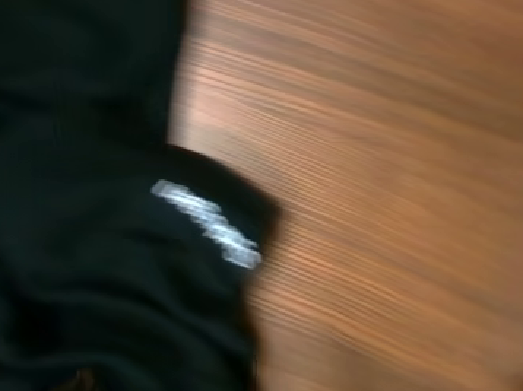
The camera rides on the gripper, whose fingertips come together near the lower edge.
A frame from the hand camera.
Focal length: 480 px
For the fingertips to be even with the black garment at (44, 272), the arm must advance eleven centimetres.
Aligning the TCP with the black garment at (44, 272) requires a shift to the left.
